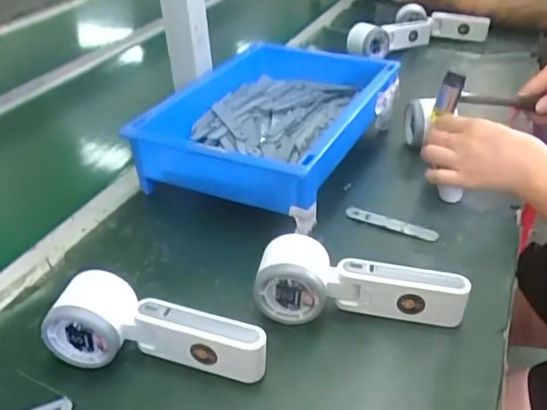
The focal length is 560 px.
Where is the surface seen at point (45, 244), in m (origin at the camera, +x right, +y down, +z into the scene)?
(-0.232, 0.040, 0.567)

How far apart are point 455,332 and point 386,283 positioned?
0.071 m

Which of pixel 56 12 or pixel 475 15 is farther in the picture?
pixel 56 12

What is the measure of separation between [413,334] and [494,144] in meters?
0.216

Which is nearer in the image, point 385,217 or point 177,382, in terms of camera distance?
point 177,382

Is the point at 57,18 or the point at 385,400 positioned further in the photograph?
the point at 57,18

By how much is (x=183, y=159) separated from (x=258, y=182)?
0.276 ft

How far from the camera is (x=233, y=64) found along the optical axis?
2.474 feet

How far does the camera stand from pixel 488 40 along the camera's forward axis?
1.113 m

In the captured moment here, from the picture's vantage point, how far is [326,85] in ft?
2.489

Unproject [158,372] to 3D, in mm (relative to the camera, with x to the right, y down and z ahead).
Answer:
(-87, 127, 424)

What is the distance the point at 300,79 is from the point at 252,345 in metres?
0.474

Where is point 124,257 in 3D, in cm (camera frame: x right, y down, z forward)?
(-14.5, 5.1, 54.5)

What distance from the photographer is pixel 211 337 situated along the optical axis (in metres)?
0.404

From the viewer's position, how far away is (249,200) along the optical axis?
1.833 ft

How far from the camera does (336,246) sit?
1.795 ft

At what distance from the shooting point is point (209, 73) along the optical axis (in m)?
0.732

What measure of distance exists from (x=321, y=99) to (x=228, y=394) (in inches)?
17.44

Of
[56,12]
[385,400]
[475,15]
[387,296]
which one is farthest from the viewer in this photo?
[56,12]

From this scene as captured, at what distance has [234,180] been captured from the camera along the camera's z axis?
54.6cm

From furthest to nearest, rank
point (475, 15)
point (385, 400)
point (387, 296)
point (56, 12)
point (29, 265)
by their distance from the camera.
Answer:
point (56, 12) > point (475, 15) > point (29, 265) > point (387, 296) > point (385, 400)

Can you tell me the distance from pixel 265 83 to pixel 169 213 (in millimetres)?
255

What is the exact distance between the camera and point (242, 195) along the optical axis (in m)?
0.557
